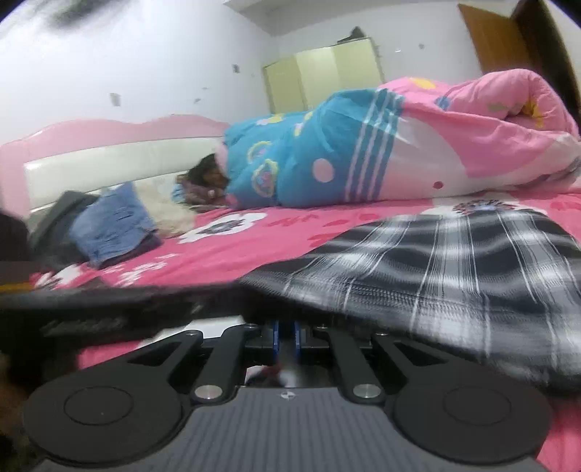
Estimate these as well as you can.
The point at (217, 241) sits 508 millimetres from the camera.
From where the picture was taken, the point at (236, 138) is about 1060 millimetres away.
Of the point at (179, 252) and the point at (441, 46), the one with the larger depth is the point at (441, 46).
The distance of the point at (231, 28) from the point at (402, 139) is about 2327 millimetres.
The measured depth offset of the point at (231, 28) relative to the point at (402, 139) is 1313 millimetres.
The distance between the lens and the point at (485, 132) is 384 millimetres.
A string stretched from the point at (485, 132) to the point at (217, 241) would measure 574 millimetres.
